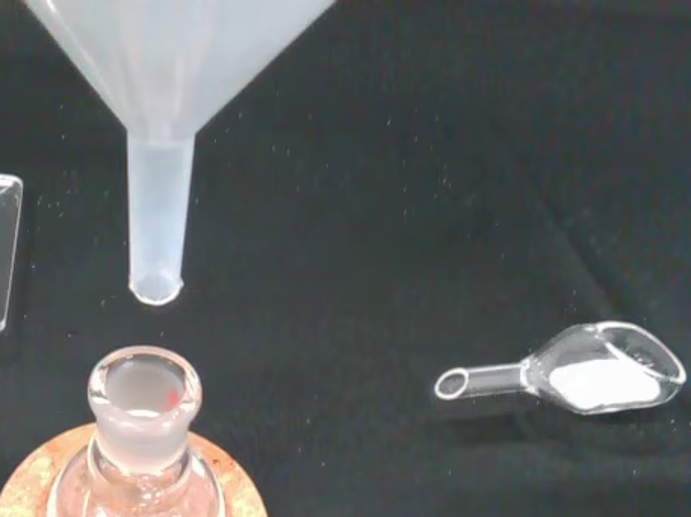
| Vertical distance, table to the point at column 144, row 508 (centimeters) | 5.3 |
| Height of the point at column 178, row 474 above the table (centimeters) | 6.4 |
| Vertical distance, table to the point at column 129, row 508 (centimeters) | 5.3 |
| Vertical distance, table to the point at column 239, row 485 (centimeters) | 3.0 |
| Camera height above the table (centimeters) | 25.0 |
